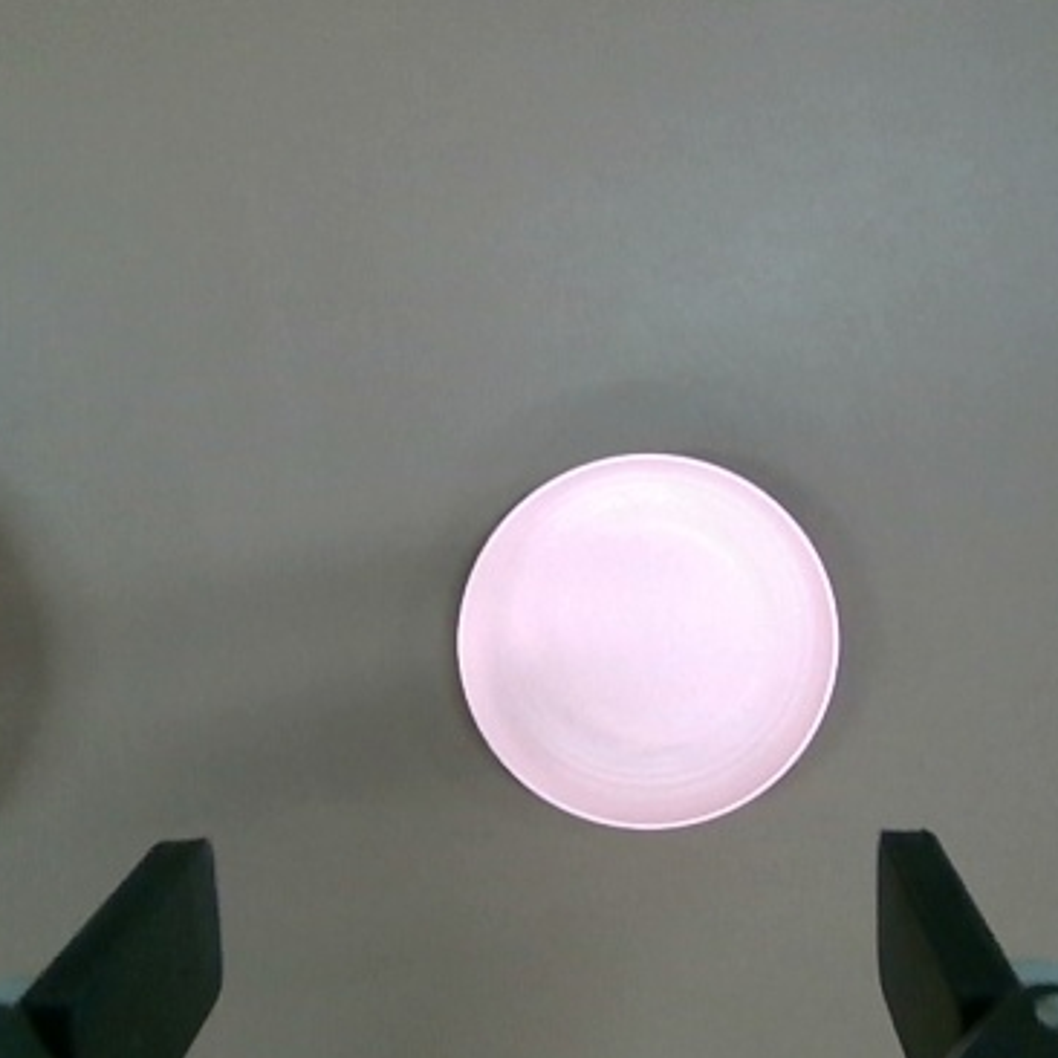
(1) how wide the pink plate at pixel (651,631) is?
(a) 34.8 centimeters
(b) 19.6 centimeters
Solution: b
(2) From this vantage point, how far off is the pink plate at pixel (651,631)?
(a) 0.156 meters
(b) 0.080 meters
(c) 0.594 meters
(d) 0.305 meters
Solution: c
